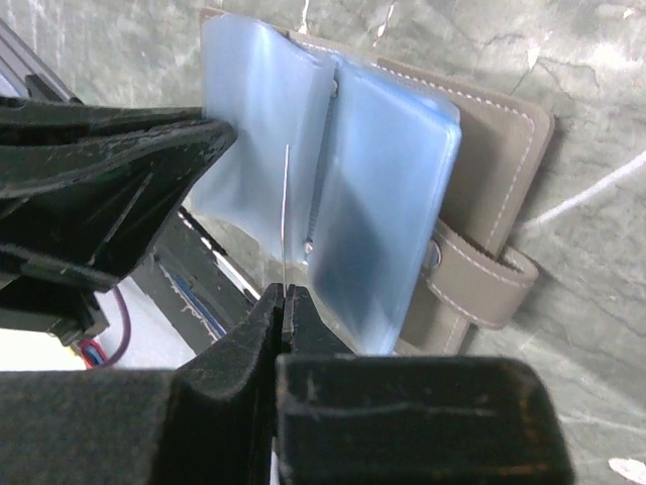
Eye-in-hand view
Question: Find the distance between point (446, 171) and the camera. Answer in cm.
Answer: Its depth is about 12.0 centimetres.

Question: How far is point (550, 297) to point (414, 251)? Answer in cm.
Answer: approx 4.4 centimetres

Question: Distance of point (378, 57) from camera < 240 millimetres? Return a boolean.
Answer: true

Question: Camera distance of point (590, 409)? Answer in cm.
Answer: Close to 13.8 centimetres.

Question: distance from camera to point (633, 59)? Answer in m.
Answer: Roughly 0.102 metres from the viewpoint.

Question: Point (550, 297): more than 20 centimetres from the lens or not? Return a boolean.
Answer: false

